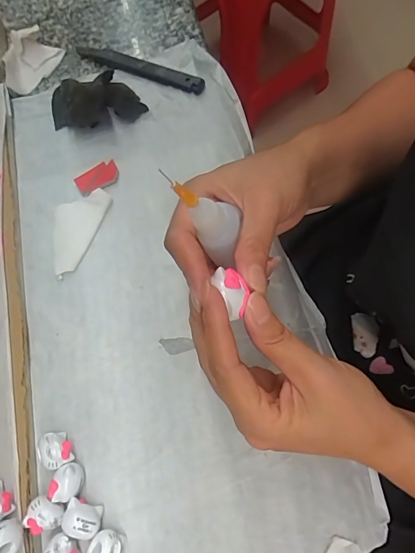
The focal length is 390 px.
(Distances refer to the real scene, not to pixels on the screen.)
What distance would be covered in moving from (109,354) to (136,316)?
0.037m

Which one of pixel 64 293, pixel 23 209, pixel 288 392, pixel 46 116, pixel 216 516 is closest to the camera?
pixel 288 392

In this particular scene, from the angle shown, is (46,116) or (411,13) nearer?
(46,116)

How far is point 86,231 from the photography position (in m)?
0.332

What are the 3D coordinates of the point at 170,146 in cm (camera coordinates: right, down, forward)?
(-3.6, -11.8, 36.6)

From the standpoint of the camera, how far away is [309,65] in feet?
4.204

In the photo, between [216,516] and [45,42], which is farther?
[45,42]

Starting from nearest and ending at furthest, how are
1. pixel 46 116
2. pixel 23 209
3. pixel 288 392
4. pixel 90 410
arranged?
pixel 288 392, pixel 90 410, pixel 23 209, pixel 46 116

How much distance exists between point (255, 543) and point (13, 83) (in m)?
0.452

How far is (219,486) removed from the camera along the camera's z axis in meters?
0.259

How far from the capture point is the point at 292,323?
0.304m

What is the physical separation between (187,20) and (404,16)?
174.6cm

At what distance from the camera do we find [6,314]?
0.297m

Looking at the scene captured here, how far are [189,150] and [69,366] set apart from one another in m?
0.218

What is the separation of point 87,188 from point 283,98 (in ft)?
3.629

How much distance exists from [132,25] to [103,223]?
0.242m

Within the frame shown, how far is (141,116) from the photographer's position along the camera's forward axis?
0.379 metres

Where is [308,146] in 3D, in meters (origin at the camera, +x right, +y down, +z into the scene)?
(0.060, -0.078, 0.251)

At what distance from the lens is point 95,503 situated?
0.257 metres

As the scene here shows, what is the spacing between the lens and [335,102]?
58.04 inches

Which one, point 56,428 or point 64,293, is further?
point 64,293

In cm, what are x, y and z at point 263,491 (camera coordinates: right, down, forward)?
(3.6, 14.5, 25.8)

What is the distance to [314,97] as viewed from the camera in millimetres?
1398
